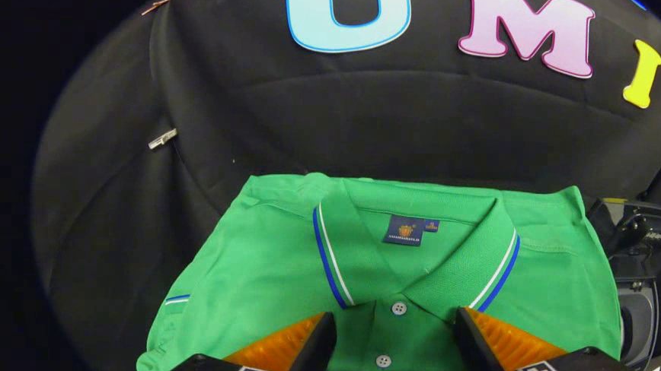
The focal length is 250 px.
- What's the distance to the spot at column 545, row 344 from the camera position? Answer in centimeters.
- 5.5 cm
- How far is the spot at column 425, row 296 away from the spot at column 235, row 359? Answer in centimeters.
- 12.3 cm
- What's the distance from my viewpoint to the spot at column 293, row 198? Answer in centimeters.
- 26.3 cm
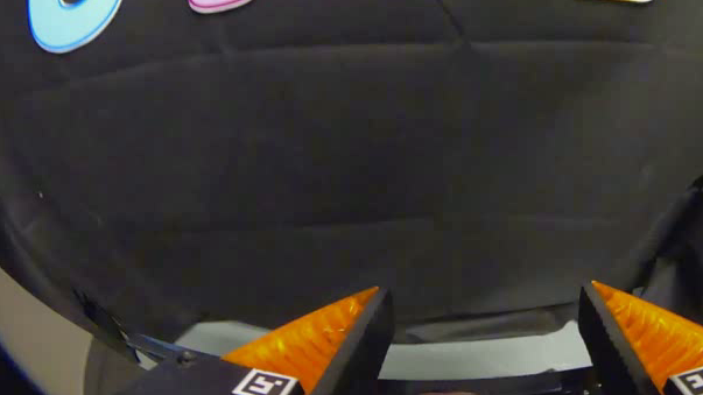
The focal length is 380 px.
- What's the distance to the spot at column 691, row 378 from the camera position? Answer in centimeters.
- 5.4 cm
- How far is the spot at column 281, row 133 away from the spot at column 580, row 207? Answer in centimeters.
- 55.9 cm
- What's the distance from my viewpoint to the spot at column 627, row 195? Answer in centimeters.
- 59.7 cm
